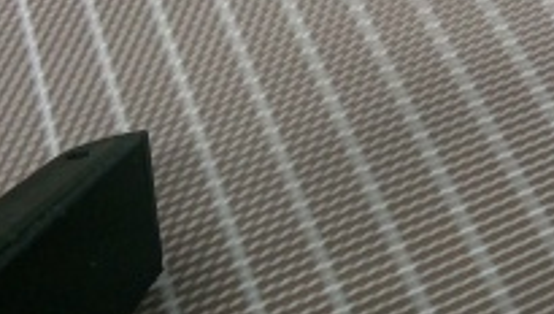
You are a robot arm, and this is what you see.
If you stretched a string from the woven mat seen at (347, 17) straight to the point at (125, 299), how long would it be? 70 millimetres.
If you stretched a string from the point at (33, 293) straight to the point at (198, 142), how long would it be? 52 millimetres.
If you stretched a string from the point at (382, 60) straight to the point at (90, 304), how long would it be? 70 millimetres.
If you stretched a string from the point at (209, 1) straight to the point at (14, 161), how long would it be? 49 millimetres.
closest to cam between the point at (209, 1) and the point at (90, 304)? The point at (90, 304).
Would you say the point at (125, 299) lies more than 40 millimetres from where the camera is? Yes.
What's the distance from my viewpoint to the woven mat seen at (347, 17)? 121 millimetres.
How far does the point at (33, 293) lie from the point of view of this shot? 67 millimetres.
